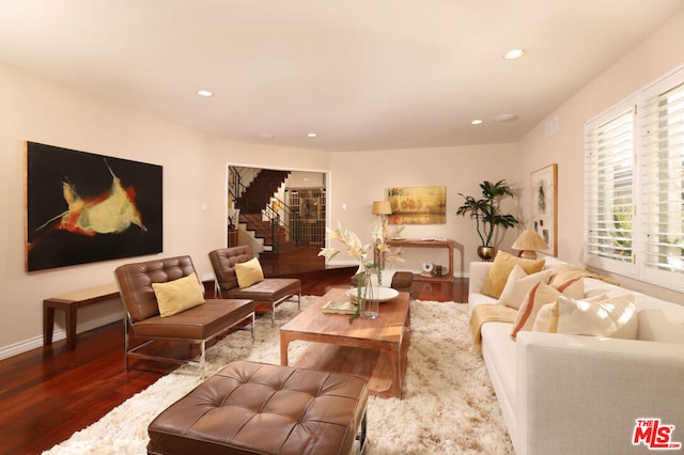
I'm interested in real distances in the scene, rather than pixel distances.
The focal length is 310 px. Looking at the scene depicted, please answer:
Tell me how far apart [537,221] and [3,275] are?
639 centimetres

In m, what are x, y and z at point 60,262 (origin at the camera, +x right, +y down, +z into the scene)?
(-2.90, 0.36, 3.22)

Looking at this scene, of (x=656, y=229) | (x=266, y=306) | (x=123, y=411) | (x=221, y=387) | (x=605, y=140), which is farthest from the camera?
(x=266, y=306)

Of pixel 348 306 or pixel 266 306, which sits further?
pixel 266 306

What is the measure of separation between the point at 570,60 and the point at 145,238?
5.16 metres

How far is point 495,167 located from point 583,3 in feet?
14.3

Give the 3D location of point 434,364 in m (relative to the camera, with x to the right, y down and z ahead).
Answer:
(0.75, 1.11, 2.54)

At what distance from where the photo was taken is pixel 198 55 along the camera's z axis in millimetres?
2709

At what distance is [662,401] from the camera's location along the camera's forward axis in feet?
3.84

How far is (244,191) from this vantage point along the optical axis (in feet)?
30.7

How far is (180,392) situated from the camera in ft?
7.16

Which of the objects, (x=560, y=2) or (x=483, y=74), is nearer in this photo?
(x=560, y=2)

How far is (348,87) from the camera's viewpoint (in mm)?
3367

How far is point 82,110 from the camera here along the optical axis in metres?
3.46

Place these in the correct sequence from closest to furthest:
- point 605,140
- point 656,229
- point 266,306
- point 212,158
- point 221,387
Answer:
point 221,387 < point 656,229 < point 605,140 < point 266,306 < point 212,158

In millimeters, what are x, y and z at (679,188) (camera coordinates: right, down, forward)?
(2296, -266, 2133)

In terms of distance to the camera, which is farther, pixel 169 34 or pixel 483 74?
pixel 483 74

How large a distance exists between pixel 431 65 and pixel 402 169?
3.79 m

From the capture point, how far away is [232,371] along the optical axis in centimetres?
168

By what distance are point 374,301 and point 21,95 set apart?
3774 mm

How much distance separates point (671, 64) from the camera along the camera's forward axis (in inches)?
86.7

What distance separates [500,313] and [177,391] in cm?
251

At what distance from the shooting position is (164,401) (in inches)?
82.0
